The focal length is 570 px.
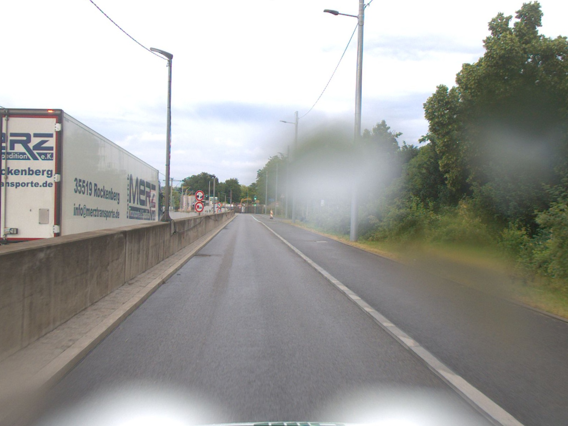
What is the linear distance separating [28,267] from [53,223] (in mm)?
6536

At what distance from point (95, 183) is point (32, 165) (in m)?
3.45

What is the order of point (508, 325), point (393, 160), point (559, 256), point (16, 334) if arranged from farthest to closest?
point (393, 160) → point (559, 256) → point (508, 325) → point (16, 334)

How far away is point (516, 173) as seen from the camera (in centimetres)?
2045

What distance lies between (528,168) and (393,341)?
14505mm

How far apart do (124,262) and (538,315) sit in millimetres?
6658

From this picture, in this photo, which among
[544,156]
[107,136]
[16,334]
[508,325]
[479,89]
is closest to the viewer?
[16,334]

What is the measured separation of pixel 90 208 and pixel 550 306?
10.7 meters

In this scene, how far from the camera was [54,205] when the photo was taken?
11.8 m

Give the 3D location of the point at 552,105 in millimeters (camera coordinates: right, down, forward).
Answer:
(10637, -4050, 22979)

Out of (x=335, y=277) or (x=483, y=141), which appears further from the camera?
(x=483, y=141)

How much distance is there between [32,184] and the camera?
1150cm

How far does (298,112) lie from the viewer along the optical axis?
58.8 meters

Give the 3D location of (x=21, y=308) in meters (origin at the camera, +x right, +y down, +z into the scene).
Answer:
(-2.48, 0.86, 5.37)

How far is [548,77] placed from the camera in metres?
22.8

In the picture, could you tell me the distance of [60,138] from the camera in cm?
1203

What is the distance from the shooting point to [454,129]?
82.7 ft

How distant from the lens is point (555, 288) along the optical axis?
11.9 meters

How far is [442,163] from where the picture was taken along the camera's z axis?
82.4 ft

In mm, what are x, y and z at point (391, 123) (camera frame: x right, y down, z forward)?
(8720, -6964, 47016)

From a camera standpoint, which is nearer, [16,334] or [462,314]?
[16,334]

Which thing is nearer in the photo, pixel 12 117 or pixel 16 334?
pixel 16 334

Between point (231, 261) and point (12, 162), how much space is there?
21.0ft
